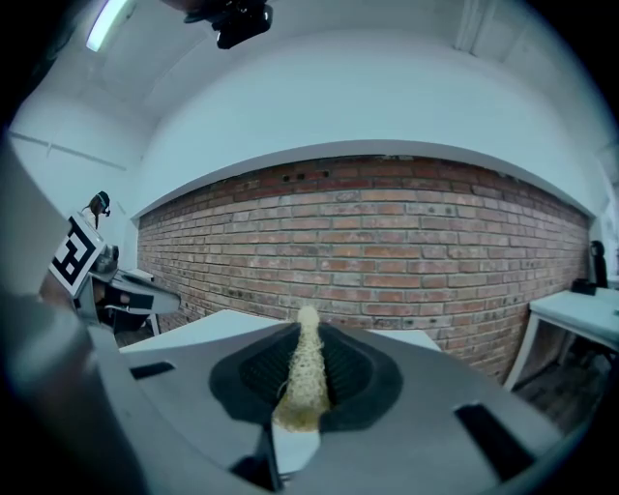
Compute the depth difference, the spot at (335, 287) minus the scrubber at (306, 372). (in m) It's 0.501m farther away.
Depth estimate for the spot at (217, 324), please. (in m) It's roughly 0.441m from the lens.
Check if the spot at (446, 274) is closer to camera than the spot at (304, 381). No.
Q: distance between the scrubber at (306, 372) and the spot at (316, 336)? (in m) 0.028m or so.
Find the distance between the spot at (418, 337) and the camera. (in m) About 0.358m.
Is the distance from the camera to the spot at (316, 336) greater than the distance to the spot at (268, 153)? No.
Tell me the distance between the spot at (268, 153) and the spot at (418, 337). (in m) Around 0.874m, point to point.
